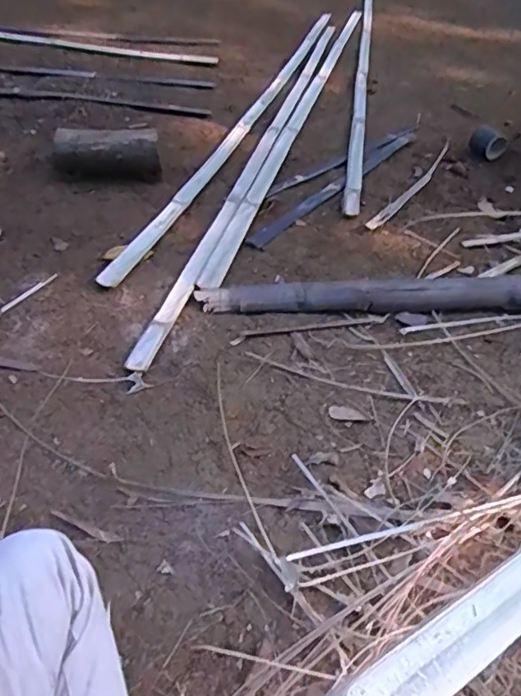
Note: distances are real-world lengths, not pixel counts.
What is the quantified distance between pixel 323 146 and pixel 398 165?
26.3cm

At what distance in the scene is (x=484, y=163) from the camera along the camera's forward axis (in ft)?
6.201

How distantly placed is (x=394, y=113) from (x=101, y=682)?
82.29 inches

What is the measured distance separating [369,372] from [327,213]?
61.4 centimetres

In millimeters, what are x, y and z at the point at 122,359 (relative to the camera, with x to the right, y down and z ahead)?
(-269, 23, 1062)

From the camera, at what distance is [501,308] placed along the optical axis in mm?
1240

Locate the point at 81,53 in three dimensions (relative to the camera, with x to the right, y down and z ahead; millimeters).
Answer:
(-810, -1331, 2478)

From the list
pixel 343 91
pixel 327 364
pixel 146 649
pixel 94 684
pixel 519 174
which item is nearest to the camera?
pixel 94 684

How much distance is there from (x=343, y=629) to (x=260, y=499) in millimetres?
225

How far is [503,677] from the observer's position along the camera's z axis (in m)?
0.665

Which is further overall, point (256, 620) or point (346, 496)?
point (346, 496)

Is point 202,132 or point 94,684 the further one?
point 202,132

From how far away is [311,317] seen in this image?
3.983ft

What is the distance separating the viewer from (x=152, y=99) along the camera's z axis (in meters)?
1.998

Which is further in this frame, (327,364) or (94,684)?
(327,364)

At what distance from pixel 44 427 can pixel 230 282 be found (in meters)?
0.542

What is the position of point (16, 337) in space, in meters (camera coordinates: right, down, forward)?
(-0.490, -0.021, 1.099)

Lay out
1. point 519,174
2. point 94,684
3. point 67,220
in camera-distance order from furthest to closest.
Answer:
point 519,174 > point 67,220 > point 94,684

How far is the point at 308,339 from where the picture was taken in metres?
1.151

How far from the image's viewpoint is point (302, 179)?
167.1 cm

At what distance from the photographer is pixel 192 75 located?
2.520 meters

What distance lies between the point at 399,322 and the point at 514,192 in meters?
0.842

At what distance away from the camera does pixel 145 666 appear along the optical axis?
0.686 m
